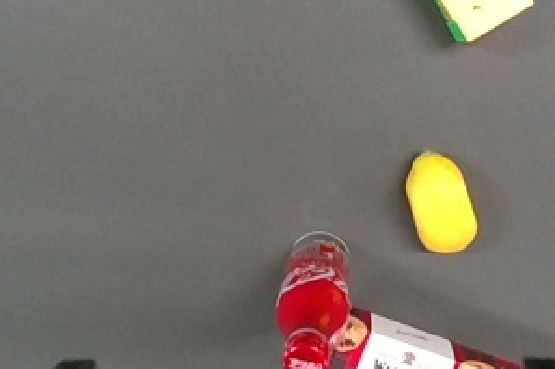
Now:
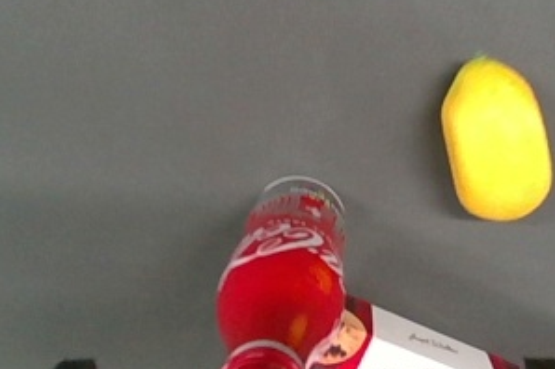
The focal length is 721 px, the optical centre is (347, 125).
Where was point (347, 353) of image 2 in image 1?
[355, 343]
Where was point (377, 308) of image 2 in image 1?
[374, 314]
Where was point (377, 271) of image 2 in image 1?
[371, 289]
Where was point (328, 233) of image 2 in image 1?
[338, 268]
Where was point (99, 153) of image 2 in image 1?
[188, 224]
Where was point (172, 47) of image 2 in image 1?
[232, 154]
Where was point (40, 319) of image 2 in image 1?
[153, 334]
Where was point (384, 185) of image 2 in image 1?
[373, 233]
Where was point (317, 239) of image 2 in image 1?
[331, 272]
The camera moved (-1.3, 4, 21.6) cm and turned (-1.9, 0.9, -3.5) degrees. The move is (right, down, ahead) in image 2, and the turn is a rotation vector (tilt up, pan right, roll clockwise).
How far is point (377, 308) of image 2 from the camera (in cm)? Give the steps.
Same point in image 1: (374, 314)
Lens distortion: small
With the camera's turn undone = (374, 314) rotated by (1.9, -0.9, 3.5) degrees = (352, 290)
Disparity in x = 352 − 377 = -25 px
Pixels from centre = 352 − 347 = 5 px
Depth = (focal length × move right − pixels from centre × move ahead) ÷ disparity = (721 × (-1.3) − 5 × 21.6) ÷ (-25) = (-937.3 − 108) ÷ (-25) = -1045.3 ÷ (-25) = 41.8 cm
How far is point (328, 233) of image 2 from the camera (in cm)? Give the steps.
Same point in image 1: (338, 268)
Lens distortion: small
With the camera's turn undone = (338, 268) rotated by (1.9, -0.9, 3.5) degrees = (319, 242)
Disparity in x = 319 − 328 = -9 px, too small to triangulate
Estimated depth ≈ 33.1 cm
